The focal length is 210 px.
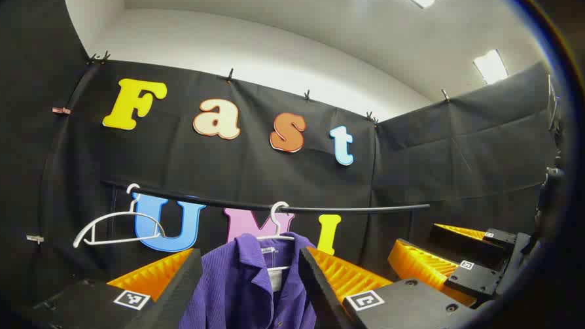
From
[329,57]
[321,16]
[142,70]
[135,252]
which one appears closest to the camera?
[135,252]

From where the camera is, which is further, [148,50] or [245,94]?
[148,50]

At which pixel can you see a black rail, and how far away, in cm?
(356, 210), 47.8 cm

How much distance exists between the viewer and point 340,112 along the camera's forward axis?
1346mm

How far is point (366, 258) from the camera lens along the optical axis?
1107 mm

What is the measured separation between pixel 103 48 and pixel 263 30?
1.864 m

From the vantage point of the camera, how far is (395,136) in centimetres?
128.0

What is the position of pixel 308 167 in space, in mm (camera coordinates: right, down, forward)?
(86, 20, 1102)

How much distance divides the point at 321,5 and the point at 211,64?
56.66 inches

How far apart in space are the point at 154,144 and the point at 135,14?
239.9 cm

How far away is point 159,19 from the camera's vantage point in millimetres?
1474

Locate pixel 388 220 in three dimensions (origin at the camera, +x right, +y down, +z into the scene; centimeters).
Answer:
(57.8, 37.2, 111.0)

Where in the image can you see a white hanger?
(278, 225)

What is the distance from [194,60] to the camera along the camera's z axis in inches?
60.30

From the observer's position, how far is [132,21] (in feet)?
4.312

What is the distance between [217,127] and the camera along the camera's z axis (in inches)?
37.11

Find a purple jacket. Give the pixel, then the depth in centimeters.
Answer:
(247,305), 34.5 centimeters

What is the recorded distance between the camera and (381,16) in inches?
62.76

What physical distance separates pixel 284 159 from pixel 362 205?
1.913ft

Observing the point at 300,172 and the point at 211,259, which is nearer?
the point at 211,259
